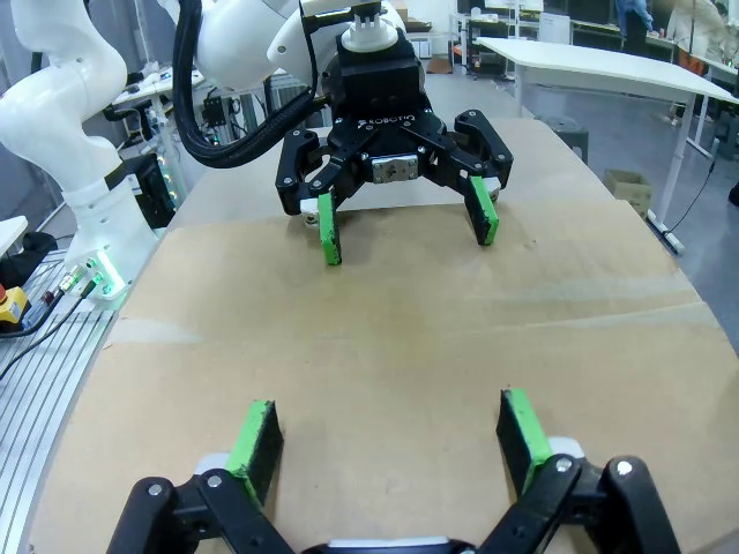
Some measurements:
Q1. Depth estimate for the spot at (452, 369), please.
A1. 16.4 centimeters

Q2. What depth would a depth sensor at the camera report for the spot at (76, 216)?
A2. 52.8 centimeters

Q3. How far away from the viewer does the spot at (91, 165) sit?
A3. 48.3 centimeters

